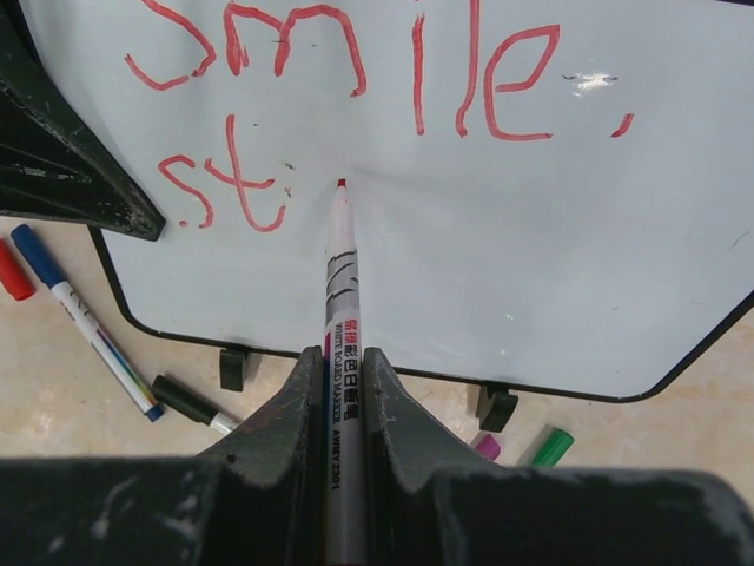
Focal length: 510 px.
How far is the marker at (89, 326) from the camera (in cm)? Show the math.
Physical size ≈ 14.0 cm
Opposite edges: (16, 227), (156, 417)
Size in the image = √((156 − 16)² + (417 − 227)²) = 236 px
Distance from the camera = focal length × physical size ÷ size in the image = 510 × 14.0 ÷ 236 = 30.3 cm
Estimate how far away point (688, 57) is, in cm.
15.2
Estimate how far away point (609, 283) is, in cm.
22.4
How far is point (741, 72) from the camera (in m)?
0.153
